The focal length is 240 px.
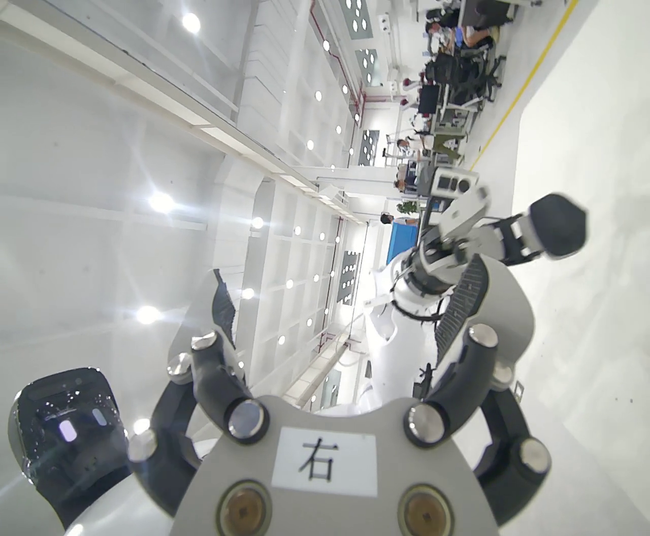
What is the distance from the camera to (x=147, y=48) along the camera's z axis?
2.655 m

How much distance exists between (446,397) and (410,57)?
8.167 m

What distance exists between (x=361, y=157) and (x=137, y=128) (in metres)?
5.656

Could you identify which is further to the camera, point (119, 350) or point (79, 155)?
point (119, 350)

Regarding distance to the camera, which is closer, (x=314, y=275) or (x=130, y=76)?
(x=130, y=76)

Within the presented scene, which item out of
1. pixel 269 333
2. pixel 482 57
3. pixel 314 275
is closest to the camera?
pixel 482 57

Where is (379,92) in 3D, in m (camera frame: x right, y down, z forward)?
(1.509, -4.704, 7.010)

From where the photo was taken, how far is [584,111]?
329mm

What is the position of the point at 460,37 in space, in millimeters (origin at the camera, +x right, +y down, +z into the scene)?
(2190, -3552, 3795)

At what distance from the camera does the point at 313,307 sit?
7142 millimetres

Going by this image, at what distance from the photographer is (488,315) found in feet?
0.290

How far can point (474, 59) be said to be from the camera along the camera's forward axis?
383.7 cm

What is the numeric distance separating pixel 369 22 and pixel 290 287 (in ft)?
22.177

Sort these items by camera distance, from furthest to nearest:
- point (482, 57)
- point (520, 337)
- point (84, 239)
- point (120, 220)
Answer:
point (482, 57)
point (120, 220)
point (84, 239)
point (520, 337)

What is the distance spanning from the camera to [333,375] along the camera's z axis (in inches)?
275.03

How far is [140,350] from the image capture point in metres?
3.250

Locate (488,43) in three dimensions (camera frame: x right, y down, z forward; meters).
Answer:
(2.521, -3.294, 3.592)

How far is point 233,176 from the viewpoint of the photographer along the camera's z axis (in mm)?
3971

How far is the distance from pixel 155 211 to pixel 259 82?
9.267ft

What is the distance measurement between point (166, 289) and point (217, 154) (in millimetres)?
2241

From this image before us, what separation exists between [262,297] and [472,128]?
544.0 centimetres

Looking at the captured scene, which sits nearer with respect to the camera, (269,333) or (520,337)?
(520,337)

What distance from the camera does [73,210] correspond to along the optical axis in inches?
90.16
